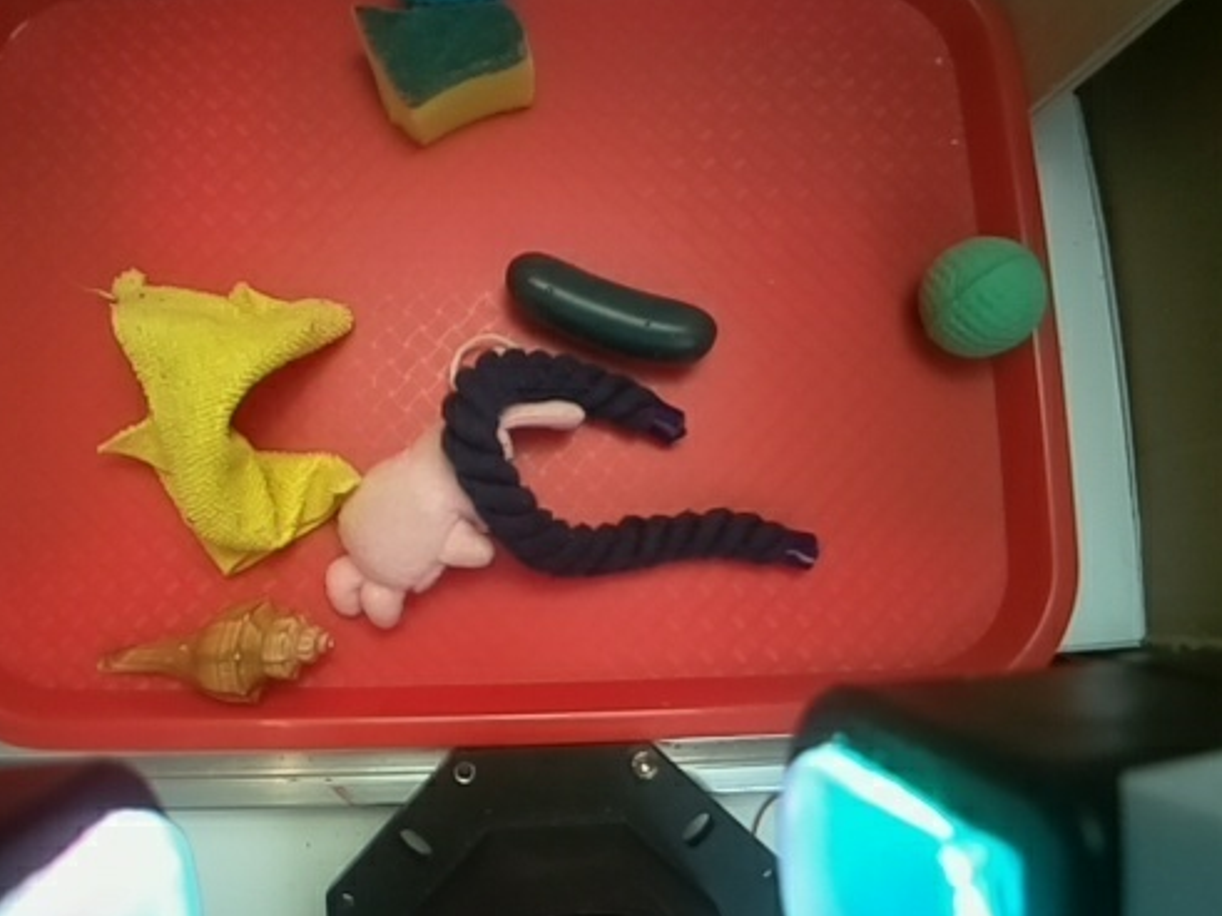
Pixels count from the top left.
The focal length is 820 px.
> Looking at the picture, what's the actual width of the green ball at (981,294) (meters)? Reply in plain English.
The green ball at (981,294) measures 0.041 meters across.
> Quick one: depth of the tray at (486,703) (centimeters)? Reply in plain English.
The tray at (486,703) has a depth from the camera of 27.9 centimeters.
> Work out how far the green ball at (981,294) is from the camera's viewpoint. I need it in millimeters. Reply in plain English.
The depth of the green ball at (981,294) is 267 millimeters.
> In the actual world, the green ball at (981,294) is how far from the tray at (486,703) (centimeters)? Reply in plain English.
The vector from the green ball at (981,294) to the tray at (486,703) has a length of 21.6 centimeters.
